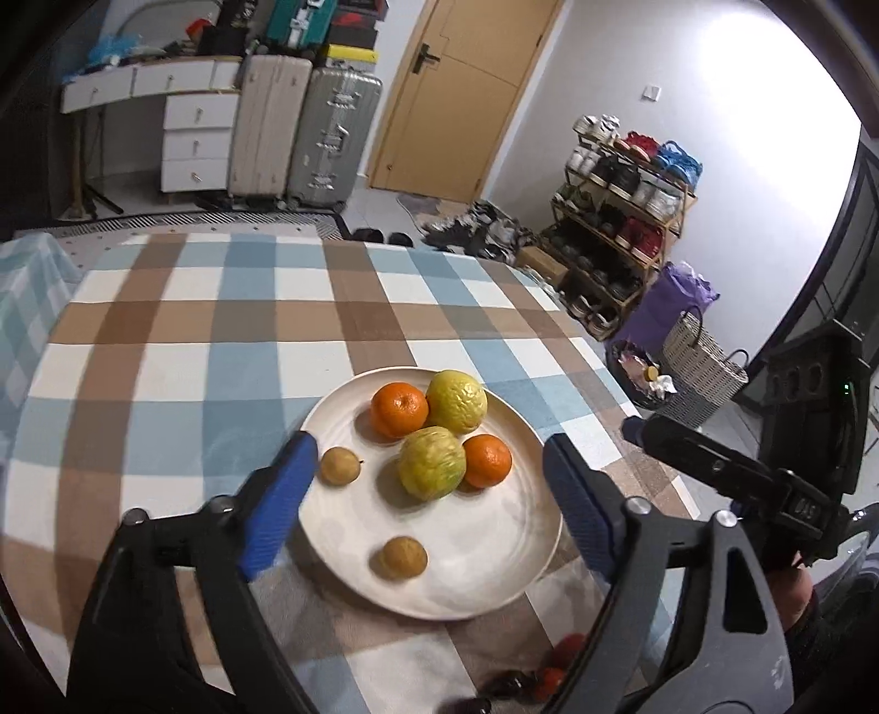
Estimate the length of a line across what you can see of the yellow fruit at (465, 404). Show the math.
Physical size ≈ 4.8 cm
Endpoints: (427, 390), (486, 413)
Size in pixels = √((486 - 427)² + (413 - 390)²) = 63 px
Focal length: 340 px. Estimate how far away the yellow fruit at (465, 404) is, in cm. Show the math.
Distance from the camera = focal length · physical size / size in pixels = 340 · 4.8 / 63 = 25.9 cm
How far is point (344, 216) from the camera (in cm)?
164.4
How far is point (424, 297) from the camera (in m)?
0.43
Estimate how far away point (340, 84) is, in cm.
114.1
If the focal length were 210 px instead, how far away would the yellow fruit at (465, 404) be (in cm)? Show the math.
Distance from the camera = focal length · physical size / size in pixels = 210 · 4.8 / 63 = 16.0 cm
